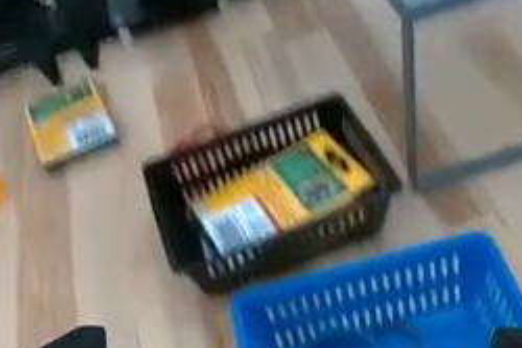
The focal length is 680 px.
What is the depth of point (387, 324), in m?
0.42
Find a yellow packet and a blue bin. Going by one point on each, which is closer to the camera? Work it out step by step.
Yellow packet: at (310, 180), depth ≈ 47.5 cm
Blue bin: at (435, 286), depth ≈ 40.6 cm
Compare the depths: 40.6 < 47.5
Answer: blue bin
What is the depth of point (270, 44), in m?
0.65
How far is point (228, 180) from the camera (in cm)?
51.0
